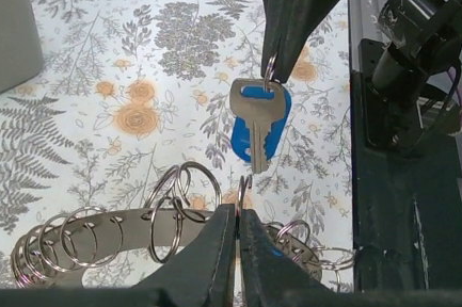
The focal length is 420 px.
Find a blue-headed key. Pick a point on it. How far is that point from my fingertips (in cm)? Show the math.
Where the fingertips would meet: at (237, 215), depth ≈ 14.9 cm
Blue-headed key: at (260, 124), depth ≈ 18.4 cm
Forward = object depth − fingertip depth = 18.4 − 14.9 = 3.5 cm
Right of the fingertips ≈ 1.0 cm
Down from the fingertips ≈ -3.6 cm
Distance = √(forward² + right² + down²) = √(3.5² + 1.0² + (-3.6)²) = 5.1 cm
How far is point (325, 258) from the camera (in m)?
0.381
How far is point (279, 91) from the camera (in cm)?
17.1
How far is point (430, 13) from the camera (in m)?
0.411
